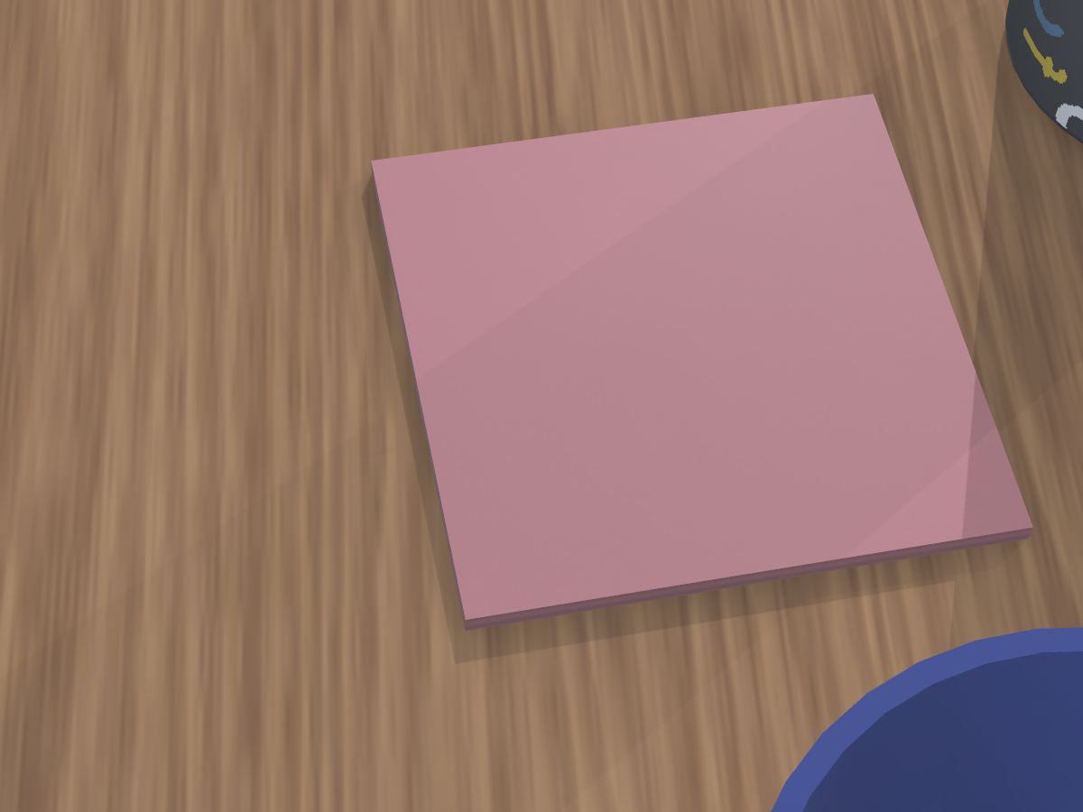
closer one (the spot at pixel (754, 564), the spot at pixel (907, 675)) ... the spot at pixel (907, 675)
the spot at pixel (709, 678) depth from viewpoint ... 35 cm
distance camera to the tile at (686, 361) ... 38 cm
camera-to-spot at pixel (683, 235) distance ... 39 cm
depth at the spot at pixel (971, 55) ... 42 cm
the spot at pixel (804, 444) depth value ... 37 cm
